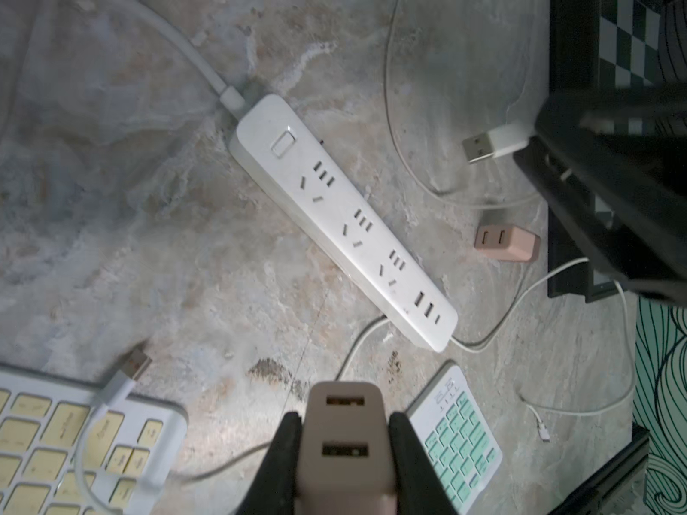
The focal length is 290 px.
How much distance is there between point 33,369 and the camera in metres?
0.148

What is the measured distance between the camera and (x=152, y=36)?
6.60 inches

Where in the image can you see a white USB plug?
(493, 143)

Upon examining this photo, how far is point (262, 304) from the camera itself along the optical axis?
20.1 centimetres

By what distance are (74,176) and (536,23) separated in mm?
458

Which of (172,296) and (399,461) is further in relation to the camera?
(172,296)

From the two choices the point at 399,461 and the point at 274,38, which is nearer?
the point at 399,461

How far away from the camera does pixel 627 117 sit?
0.120 m

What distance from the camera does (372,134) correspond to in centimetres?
23.8

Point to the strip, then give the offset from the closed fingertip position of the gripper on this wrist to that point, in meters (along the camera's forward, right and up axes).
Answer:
(345,222), offset (0.104, 0.002, 0.074)

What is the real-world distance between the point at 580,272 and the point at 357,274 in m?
0.294

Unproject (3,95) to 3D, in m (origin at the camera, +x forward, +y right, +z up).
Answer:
(0.140, -0.166, 0.074)

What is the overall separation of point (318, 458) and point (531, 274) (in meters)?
0.365

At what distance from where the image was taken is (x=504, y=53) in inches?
12.24

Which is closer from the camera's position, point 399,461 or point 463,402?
point 399,461

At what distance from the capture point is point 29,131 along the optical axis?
0.145 metres

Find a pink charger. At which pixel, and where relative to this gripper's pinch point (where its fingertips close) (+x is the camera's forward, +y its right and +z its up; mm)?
[345, 468], offset (-27, 1, 5)

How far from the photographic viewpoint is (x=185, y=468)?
183 millimetres

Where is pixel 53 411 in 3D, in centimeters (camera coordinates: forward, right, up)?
(15.1, -15.5, -7.7)

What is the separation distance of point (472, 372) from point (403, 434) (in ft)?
0.875
